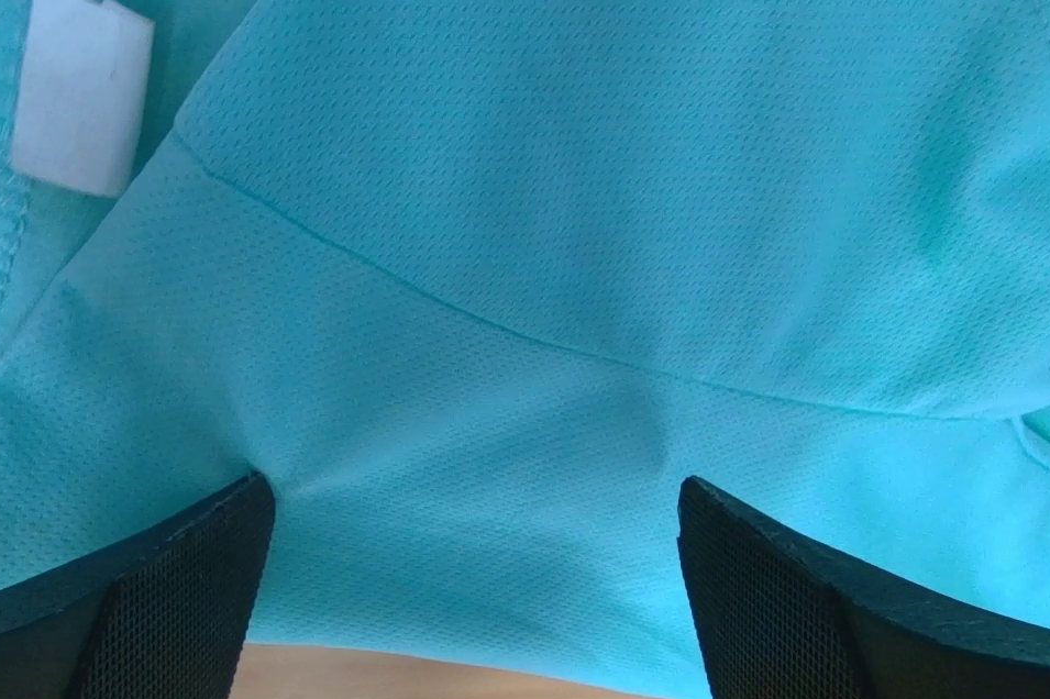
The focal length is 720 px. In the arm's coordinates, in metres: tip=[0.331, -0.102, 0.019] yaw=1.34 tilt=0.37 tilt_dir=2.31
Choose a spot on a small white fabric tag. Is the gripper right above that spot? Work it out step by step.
Small white fabric tag: pixel (86, 62)
Where the gripper would land: (466, 478)
Error right in the image ≈ -0.055 m
Error up in the image ≈ 0.083 m
Image right, in the arm's axes = (cos(yaw), sin(yaw)) = (cos(1.34), sin(1.34)) = (0.229, 0.973)
Image up, in the arm's axes = (-sin(yaw), cos(yaw)) = (-0.973, 0.229)
Move = error right · image right + error up · image up = -0.055 · (0.229, 0.973) + 0.083 · (-0.973, 0.229) = (-0.093, -0.035) m
New position = tip + move = (0.331, -0.102) + (-0.093, -0.035) = (0.238, -0.137) m
Length of the move = √((-0.093)² + (-0.035)²) = 0.099 m
Lined up (within 0.02 m)? 0.099 ≥ 0.02, so no
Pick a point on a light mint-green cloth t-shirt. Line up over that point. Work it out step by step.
Light mint-green cloth t-shirt: pixel (535, 256)
Where the gripper would land: (466, 478)
Error right in the image ≈ 0.015 m
Error up in the image ≈ 0.048 m
Image right, in the arm's axes = (cos(yaw), sin(yaw)) = (cos(1.34), sin(1.34)) = (0.229, 0.973)
Image up, in the arm's axes = (-sin(yaw), cos(yaw)) = (-0.973, 0.229)
Move = error right · image right + error up · image up = 0.015 · (0.229, 0.973) + 0.048 · (-0.973, 0.229) = (-0.043, 0.026) m
New position = tip + move = (0.331, -0.102) + (-0.043, 0.026) = (0.288, -0.076) m
Length of the move = √((-0.043)² + 0.026²) = 0.050 m
Lined up before the move (within 0.02 m)? 0.050 ≥ 0.02, so no
